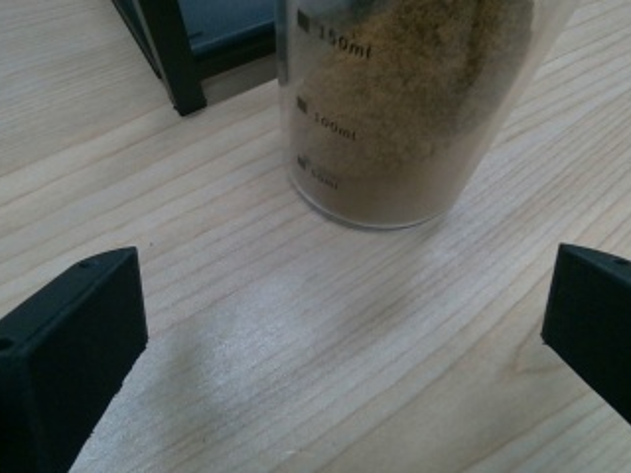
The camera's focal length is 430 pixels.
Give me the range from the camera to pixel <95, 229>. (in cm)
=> Roughly 10.6 cm
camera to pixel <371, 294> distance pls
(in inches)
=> Roughly 4.1 in
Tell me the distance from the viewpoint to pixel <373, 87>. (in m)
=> Roughly 0.070 m
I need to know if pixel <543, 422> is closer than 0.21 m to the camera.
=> Yes
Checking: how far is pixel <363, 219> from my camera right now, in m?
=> Roughly 0.106 m
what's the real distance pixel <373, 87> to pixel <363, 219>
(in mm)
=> Roughly 41 mm
